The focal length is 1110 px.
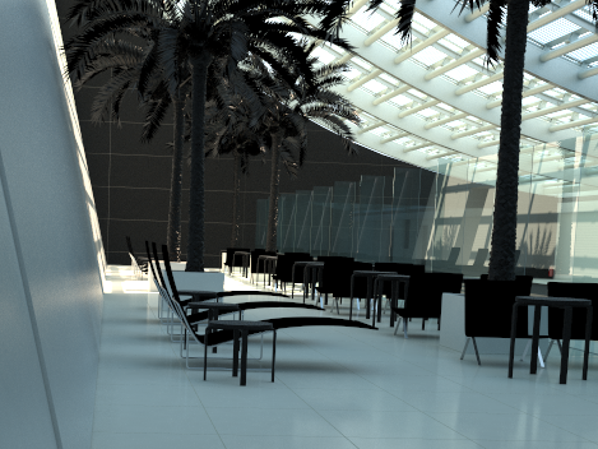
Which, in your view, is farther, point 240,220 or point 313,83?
point 240,220

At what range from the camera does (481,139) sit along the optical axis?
38.5 metres

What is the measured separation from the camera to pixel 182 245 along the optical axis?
142 ft

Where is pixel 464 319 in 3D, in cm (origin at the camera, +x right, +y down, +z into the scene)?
(179, 105, 1228)

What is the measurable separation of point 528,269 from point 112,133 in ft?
95.5

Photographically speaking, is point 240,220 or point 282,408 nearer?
point 282,408

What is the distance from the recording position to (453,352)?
1309cm

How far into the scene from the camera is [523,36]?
13.7 meters

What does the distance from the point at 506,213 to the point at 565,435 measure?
20.6 feet

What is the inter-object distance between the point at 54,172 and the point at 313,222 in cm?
2110

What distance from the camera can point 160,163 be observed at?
142 feet

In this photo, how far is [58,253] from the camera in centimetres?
709

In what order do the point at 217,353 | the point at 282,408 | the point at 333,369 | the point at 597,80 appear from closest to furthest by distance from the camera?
the point at 282,408 → the point at 333,369 → the point at 217,353 → the point at 597,80

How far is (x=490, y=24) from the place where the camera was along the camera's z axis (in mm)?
15544

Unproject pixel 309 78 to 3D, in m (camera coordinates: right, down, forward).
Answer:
(0.14, -2.32, 18.65)

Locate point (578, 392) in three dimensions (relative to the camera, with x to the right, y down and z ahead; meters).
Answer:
(2.45, 1.48, 9.93)

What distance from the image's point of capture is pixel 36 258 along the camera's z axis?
5029 millimetres

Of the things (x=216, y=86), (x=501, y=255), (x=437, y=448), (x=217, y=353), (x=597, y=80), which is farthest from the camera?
(x=597, y=80)

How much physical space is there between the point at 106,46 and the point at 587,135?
42.4ft

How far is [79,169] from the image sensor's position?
22756 millimetres

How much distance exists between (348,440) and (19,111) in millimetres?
2834

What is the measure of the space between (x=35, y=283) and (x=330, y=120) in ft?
93.1

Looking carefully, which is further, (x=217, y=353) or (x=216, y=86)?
(x=216, y=86)
